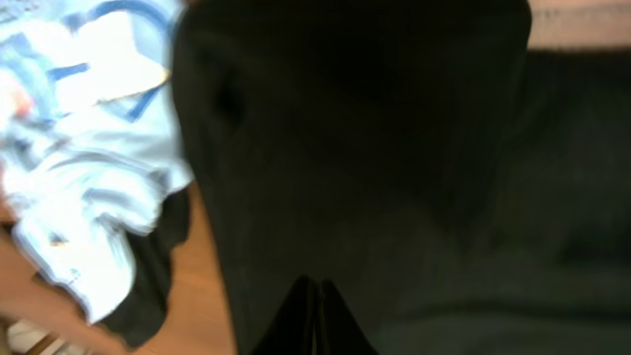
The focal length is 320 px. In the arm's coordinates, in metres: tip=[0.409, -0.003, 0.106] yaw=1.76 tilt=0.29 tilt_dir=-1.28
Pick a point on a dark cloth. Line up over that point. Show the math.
Dark cloth: at (408, 149)
Where the gripper would land: (370, 150)
Offset right in the image: about 0.022 m
Offset up in the image: about 0.003 m
Image right, in the arm's axes = (cos(yaw), sin(yaw)) = (cos(1.76), sin(1.76)) = (-0.188, 0.982)
Image up, in the arm's axes = (-sin(yaw), cos(yaw)) = (-0.982, -0.188)
Move = offset right * image right + offset up * image up = 0.022 * (-0.188, 0.982) + 0.003 * (-0.982, -0.188) = (-0.007, 0.021) m
New position = tip + move = (0.409, -0.003) + (-0.007, 0.021) = (0.402, 0.018) m
Distance to move = sqrt((-0.007)^2 + 0.021^2) = 0.022 m
Lined up before the move (within 0.02 m)? 0.022 >= 0.02, so no
